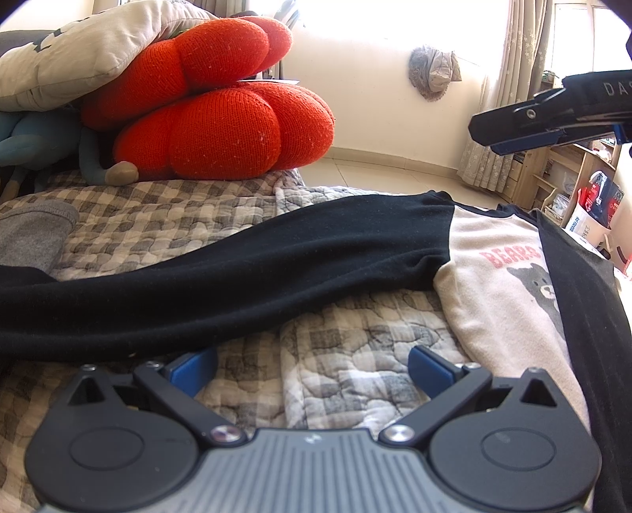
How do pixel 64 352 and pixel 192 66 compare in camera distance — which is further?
pixel 192 66

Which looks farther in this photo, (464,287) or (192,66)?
(192,66)

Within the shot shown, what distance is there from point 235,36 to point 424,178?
204.5 cm

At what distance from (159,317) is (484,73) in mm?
2680

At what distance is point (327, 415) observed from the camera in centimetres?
11.8

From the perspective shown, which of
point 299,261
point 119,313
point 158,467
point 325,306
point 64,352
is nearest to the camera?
point 158,467

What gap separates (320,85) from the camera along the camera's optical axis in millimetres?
1788

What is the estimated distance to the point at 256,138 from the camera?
30.3cm

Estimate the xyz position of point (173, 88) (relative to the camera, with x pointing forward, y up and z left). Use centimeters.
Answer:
(28.7, 24.0, 17.5)

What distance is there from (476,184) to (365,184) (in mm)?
1078

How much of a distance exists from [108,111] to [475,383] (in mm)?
457

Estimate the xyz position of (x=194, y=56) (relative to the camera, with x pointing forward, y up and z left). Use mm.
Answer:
(264, 271, 143)

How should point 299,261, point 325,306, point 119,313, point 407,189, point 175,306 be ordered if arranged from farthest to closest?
point 407,189, point 299,261, point 325,306, point 175,306, point 119,313

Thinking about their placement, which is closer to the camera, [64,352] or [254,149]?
[64,352]

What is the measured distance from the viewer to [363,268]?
0.18 m

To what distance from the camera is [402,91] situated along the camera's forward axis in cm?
181.8

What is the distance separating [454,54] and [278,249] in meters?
2.43

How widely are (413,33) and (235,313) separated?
2437mm

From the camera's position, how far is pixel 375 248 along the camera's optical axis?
223mm

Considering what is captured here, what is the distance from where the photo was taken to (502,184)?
1983 millimetres

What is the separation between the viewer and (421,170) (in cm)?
217.2

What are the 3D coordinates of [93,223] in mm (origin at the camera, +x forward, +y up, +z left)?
(244, 57, 228)

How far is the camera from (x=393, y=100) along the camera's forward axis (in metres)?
1.86
